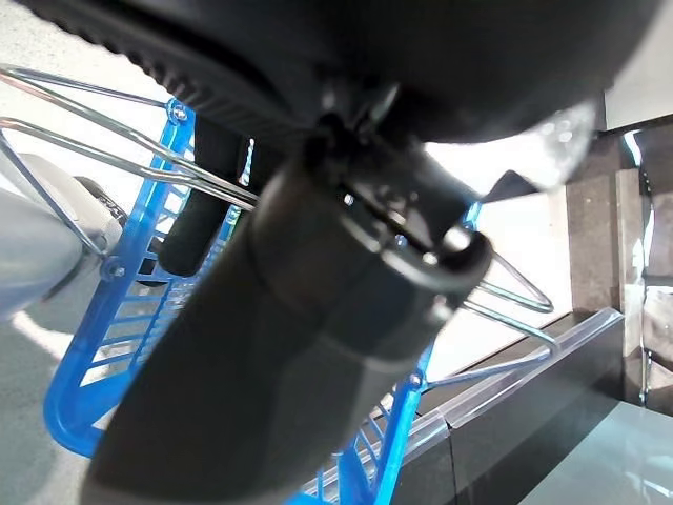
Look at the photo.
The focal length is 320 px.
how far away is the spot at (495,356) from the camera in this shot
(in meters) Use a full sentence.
Looking through the camera, the spot at (495,356) is about 0.902 m away.
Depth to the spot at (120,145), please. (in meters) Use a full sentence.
The camera depth at the spot at (120,145) is 0.464 m.
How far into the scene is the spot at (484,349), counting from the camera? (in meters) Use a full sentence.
The distance from the camera to the spot at (484,349) comes out to 0.893 m.
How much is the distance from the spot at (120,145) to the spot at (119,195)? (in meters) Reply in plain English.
Straight-line distance, the spot at (120,145) to the spot at (119,195): 0.072 m.
